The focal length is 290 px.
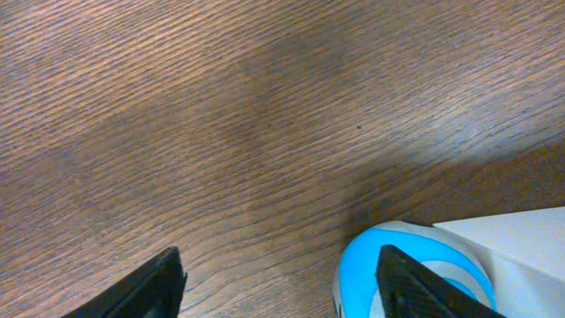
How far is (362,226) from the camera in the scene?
0.14 metres

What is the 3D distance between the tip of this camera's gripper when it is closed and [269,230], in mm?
47

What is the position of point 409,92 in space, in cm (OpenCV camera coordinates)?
(6.3, -3.4, 14.4)

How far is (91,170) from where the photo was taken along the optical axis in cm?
13.5

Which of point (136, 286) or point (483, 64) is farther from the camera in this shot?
point (483, 64)

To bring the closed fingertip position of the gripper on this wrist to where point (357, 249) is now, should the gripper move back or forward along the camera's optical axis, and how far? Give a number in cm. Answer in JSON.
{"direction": "forward", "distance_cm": 3.5}

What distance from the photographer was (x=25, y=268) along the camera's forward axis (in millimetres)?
135

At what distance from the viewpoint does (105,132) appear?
0.14 m

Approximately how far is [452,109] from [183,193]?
0.464 feet

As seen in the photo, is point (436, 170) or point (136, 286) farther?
point (436, 170)

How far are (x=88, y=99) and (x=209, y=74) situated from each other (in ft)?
0.19

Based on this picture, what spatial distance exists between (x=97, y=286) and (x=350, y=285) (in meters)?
0.12

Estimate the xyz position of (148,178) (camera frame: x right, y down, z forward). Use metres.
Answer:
(-0.065, 0.009, 0.137)

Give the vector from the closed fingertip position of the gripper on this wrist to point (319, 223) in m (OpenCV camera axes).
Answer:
(0.019, -0.002, 0.048)

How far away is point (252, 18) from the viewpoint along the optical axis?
5.41 inches

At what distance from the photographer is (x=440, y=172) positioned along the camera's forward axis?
0.15m

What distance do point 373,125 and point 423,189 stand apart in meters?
0.04

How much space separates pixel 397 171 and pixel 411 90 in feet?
0.14

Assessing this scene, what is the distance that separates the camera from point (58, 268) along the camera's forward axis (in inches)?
5.33

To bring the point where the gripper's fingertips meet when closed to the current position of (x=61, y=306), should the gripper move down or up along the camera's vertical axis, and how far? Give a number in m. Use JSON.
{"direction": "down", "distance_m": 0.036}

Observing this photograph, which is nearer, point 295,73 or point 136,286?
point 136,286

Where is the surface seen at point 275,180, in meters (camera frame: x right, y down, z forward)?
(-0.004, 0.010, 0.141)

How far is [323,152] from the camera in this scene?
142 millimetres

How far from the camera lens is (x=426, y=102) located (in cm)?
14.5

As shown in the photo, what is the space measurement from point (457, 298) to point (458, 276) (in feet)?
0.22
